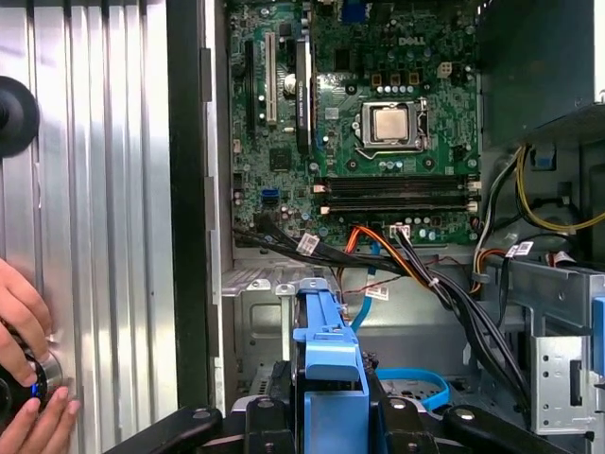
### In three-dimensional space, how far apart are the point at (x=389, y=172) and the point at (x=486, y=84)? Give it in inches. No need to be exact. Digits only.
5

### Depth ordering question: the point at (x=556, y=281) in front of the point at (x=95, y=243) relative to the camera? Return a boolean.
True

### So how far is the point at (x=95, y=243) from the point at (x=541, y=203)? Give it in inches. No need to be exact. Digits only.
18

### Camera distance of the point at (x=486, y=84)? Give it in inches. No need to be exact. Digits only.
14

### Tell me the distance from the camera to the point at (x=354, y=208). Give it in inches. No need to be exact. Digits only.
14

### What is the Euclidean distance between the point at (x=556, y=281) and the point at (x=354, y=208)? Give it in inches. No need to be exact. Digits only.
7

